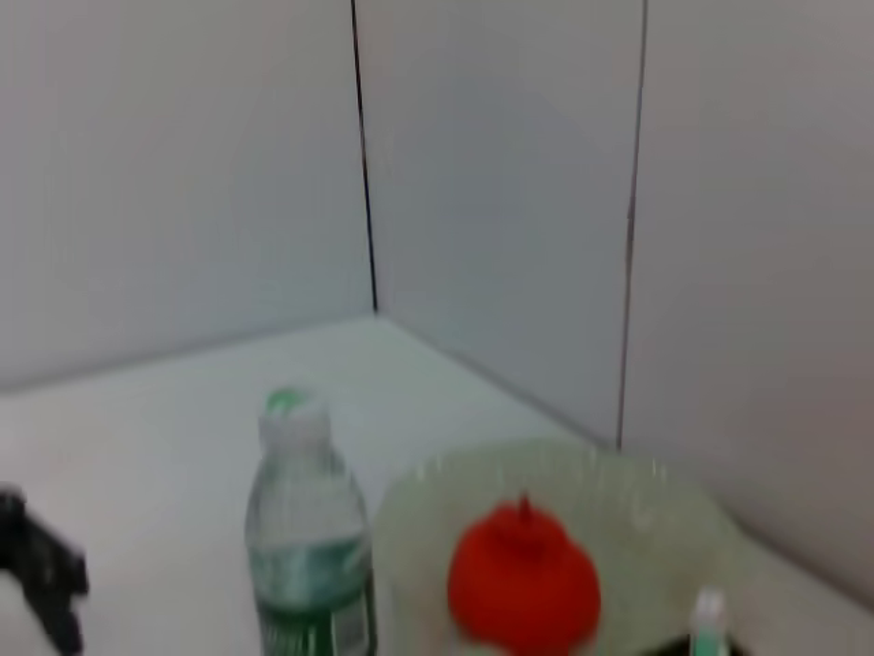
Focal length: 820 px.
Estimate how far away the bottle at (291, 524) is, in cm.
37.9
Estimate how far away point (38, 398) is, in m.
0.782
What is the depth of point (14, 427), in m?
0.730
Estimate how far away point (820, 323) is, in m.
0.466
